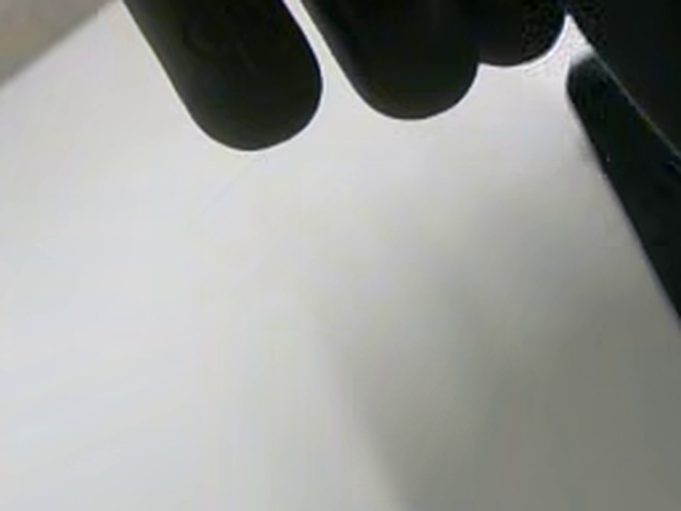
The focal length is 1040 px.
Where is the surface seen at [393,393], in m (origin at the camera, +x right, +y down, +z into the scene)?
(0.014, 0.034, 0.266)

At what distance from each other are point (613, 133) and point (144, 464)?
0.518ft

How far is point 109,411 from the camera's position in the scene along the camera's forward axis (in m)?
0.335

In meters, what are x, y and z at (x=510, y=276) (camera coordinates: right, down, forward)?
(0.043, 0.005, 0.265)

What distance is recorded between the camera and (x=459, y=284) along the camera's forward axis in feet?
0.902

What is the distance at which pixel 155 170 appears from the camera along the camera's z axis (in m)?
0.420

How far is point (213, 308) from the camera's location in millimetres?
336

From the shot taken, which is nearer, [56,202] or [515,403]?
[515,403]

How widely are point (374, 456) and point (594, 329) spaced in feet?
0.200

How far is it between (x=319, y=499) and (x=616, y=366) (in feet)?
0.260

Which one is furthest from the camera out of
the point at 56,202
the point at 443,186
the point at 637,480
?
the point at 56,202

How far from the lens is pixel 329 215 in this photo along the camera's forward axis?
0.330m

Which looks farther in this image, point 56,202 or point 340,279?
point 56,202

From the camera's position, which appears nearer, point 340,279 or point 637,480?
point 637,480

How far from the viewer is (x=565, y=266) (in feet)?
0.838

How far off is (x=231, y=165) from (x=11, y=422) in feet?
0.359

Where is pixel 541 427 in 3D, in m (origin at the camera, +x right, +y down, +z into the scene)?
(0.044, 0.038, 0.231)

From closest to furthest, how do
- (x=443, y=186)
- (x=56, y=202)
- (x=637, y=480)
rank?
(x=637, y=480), (x=443, y=186), (x=56, y=202)

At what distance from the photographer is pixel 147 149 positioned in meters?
0.438

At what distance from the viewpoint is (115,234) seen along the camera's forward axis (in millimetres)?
408

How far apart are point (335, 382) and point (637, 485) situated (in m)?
0.095

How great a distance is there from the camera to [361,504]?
25.1cm

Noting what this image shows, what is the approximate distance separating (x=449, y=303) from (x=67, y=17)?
39.6 cm
